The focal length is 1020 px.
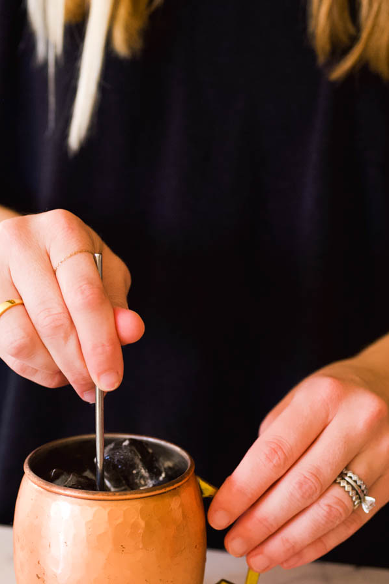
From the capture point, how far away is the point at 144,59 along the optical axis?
938 millimetres

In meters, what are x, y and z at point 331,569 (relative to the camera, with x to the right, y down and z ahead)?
(0.10, 0.21, 0.76)

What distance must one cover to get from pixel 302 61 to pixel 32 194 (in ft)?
0.93

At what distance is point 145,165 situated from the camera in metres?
0.96

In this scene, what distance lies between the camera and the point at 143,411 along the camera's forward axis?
0.98 meters

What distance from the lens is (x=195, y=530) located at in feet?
1.97

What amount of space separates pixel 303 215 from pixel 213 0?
0.21m

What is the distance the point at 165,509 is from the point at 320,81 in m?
0.49

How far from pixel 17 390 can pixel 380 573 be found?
393 millimetres

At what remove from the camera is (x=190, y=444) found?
3.20 feet

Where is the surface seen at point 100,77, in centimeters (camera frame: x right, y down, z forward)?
(-9, -19, 93)

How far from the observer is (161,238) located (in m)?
0.96

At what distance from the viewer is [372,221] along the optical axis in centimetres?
96

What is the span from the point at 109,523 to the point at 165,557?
0.04 m

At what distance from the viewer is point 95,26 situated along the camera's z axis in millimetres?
877

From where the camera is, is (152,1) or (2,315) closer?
(2,315)

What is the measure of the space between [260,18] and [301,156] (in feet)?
0.41

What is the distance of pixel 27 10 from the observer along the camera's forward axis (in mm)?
953

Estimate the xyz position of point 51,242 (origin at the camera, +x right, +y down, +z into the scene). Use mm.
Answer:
(-89, -30, 629)

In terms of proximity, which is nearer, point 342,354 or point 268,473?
point 268,473
